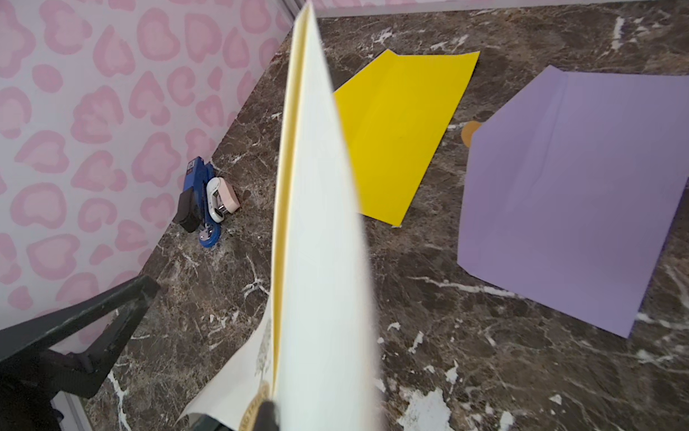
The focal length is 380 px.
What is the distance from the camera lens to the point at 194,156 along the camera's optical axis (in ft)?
2.131

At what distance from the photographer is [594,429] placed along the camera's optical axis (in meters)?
0.299

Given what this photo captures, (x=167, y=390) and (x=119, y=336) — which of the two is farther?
(x=167, y=390)

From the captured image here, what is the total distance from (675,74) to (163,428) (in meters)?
0.620

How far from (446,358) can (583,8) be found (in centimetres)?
37.4

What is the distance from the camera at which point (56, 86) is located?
0.457 m

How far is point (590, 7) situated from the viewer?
1.471 ft

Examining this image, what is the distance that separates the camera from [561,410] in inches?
12.18

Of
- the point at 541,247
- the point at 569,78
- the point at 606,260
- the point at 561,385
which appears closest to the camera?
the point at 561,385

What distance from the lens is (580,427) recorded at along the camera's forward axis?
301mm

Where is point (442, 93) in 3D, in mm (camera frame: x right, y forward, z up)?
(111, 475, 136)

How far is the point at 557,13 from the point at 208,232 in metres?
0.495

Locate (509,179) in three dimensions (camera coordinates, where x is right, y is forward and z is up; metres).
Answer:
(0.153, 0.397, 0.033)

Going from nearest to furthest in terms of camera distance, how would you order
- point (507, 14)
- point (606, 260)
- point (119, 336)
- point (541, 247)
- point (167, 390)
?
point (119, 336), point (606, 260), point (541, 247), point (167, 390), point (507, 14)

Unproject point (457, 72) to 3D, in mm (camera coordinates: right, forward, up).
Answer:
(129, 481, 160)

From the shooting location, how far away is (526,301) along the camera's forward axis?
1.146ft

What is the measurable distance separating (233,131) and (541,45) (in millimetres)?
438

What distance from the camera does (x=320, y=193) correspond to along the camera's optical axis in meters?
0.068

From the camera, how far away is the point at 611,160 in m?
0.371

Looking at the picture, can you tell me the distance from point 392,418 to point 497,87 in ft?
1.114

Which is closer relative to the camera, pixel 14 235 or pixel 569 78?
pixel 569 78

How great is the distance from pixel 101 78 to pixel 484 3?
1.752 feet

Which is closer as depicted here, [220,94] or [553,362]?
[553,362]
